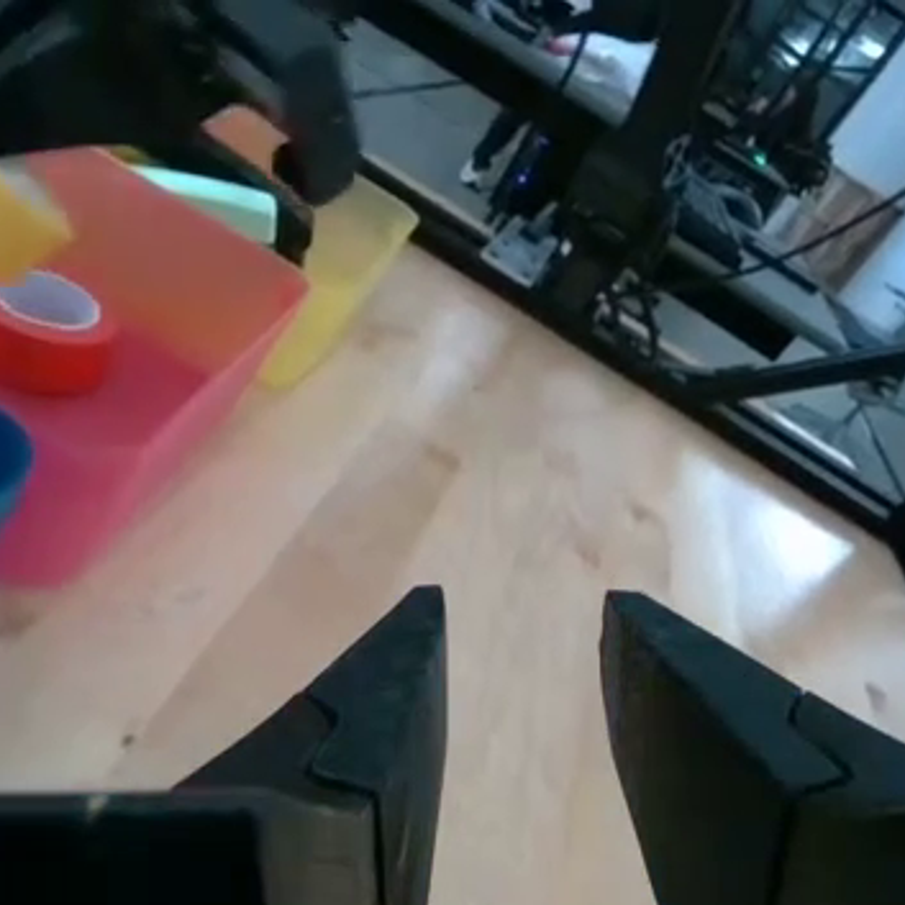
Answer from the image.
Determine if the end effector, advanced 30 centimeters along its pointing direction, would still be short of the yellow bin @ 365,221.

Yes.

How far apart sideways are the gripper tips and the yellow bin @ 365,221, and in what direction? A rough figure will do.

6 centimeters to the left.

The yellow bin @ 365,221: does the gripper go up or down in its camera picture to point straight at it?

Up.

